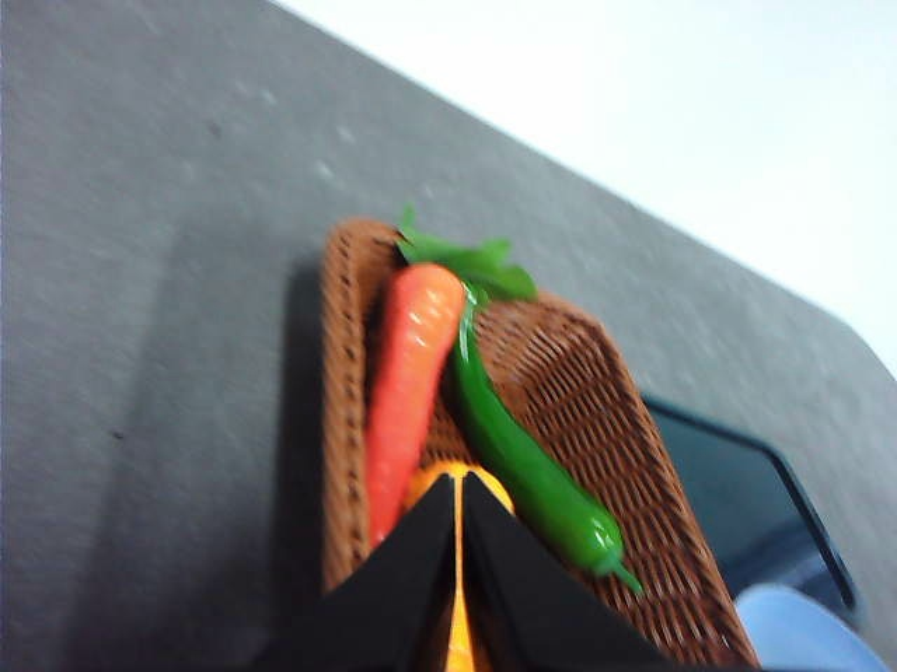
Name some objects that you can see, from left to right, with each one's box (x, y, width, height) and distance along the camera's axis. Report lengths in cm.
brown wicker basket: [322, 220, 435, 445]; 40.5 cm
orange carrot: [366, 263, 99, 284]; 30.8 cm
dark green tray: [645, 398, 216, 228]; 49.7 cm
light blue bowl: [736, 585, 153, 87]; 39.8 cm

